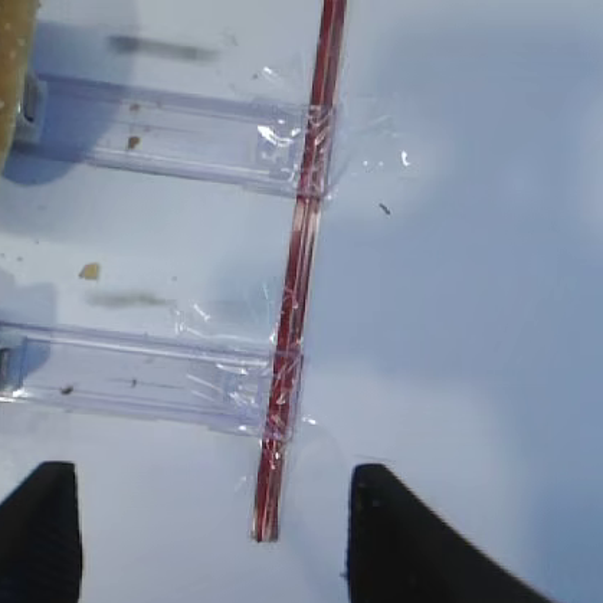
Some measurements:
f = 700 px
fingertip approach distance the red strip at (287, 374)	17.5 cm.
